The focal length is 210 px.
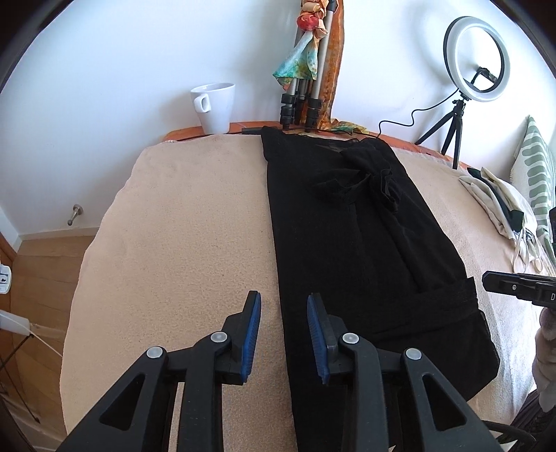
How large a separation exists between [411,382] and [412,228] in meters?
0.211

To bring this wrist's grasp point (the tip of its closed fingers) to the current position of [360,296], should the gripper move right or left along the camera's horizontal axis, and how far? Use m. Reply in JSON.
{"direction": "right", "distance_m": 0.067}

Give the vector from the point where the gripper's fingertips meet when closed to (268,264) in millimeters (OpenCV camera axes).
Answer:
(-11, -13, 56)

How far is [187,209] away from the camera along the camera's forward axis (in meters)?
0.222

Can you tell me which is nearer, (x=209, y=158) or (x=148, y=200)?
(x=148, y=200)

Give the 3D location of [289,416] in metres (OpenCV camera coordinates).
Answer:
(0.006, 0.123, 0.111)

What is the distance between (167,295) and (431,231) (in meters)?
0.298

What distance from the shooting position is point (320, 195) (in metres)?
0.236

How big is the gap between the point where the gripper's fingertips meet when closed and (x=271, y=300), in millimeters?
39

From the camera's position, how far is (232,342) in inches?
2.87

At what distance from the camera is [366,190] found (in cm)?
23.9

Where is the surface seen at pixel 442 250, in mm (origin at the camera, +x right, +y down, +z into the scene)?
(193, 13, 201)

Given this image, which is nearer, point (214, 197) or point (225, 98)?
point (214, 197)

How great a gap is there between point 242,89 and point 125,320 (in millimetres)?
436

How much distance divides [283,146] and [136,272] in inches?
9.96

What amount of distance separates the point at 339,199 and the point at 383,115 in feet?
1.198

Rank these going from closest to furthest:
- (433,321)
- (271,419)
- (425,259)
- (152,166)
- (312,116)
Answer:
(271,419) → (433,321) → (425,259) → (152,166) → (312,116)

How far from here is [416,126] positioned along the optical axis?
0.428 m

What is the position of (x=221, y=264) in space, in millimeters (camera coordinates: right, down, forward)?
(-52, 21, 183)

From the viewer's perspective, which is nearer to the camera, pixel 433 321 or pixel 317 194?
pixel 433 321

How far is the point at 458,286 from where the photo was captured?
0.172 meters

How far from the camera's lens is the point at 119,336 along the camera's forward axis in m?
0.129

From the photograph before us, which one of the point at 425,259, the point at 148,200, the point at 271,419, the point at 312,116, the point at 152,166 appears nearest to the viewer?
the point at 271,419

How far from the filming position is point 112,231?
0.194 metres

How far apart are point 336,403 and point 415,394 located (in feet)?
0.300

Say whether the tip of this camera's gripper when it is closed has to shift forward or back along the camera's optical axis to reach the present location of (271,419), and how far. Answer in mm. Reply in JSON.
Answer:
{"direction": "back", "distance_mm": 22}

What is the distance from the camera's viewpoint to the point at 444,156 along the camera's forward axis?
46.6 cm
